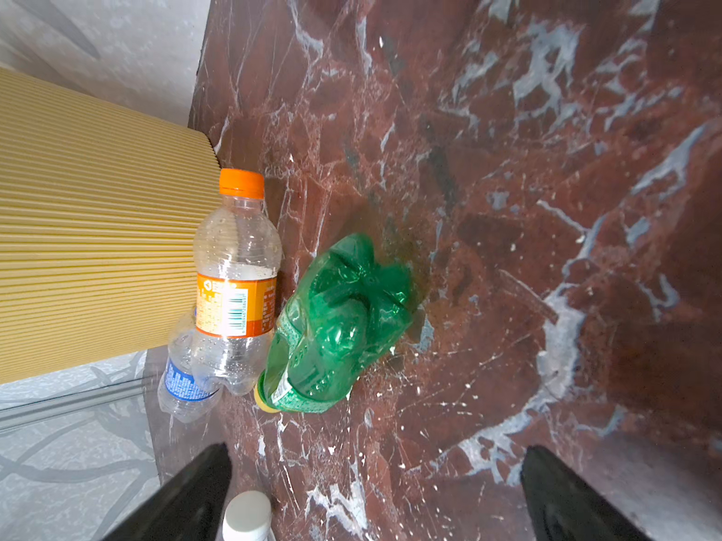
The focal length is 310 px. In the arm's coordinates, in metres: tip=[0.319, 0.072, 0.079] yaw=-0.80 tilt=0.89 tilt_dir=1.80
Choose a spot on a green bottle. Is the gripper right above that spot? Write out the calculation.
Green bottle: pixel (344, 319)
Going straight down, the gripper lands at: (479, 393)
Error right in the picture ≈ -0.034 m
Error up in the picture ≈ 0.033 m
Picture right, in the arm's axes = (cos(yaw), sin(yaw)) = (cos(-0.80), sin(-0.80)) = (0.697, -0.717)
Picture up, in the arm's axes = (-sin(yaw), cos(yaw)) = (0.717, 0.697)
Move = error right × picture right + error up × picture up = -0.034 × (0.697, -0.717) + 0.033 × (0.717, 0.697) = (0.000, 0.047) m
New position = tip + move = (0.319, 0.072) + (0.000, 0.047) = (0.319, 0.119) m
Length of the move = √(0.000² + 0.047²) = 0.047 m
Lined up (within 0.02 m)? 0.047 ≥ 0.02, so no
